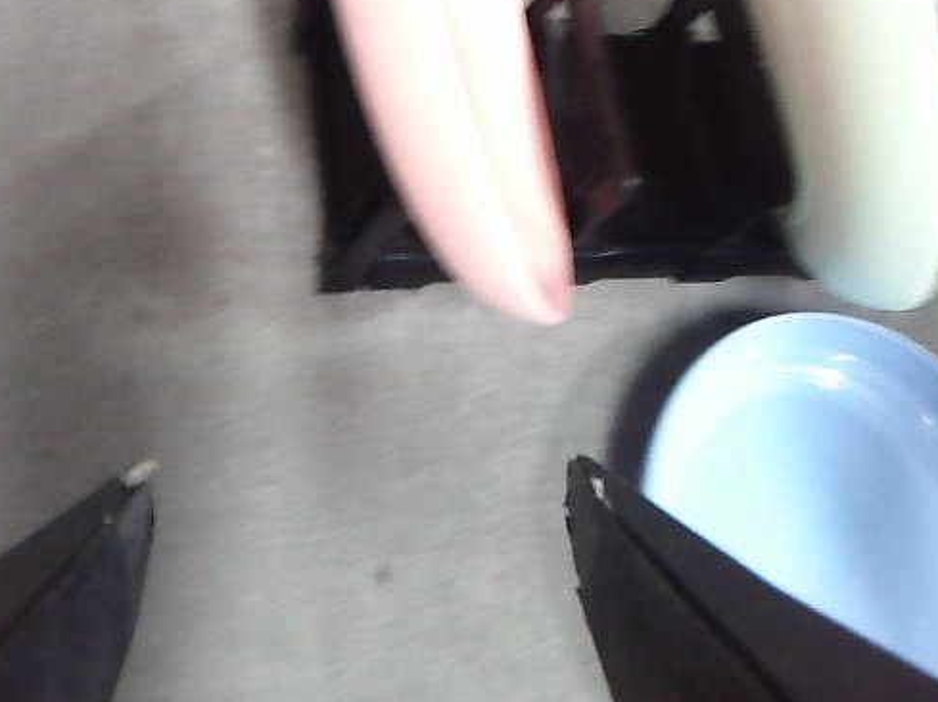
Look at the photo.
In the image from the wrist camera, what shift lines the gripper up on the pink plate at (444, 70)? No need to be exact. right: 2 cm, then up: 5 cm
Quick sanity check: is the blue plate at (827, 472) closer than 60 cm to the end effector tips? yes
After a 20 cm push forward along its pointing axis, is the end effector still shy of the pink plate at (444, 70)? no
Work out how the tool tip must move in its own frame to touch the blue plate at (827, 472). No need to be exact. right: 19 cm, then down: 13 cm, then forward: 21 cm
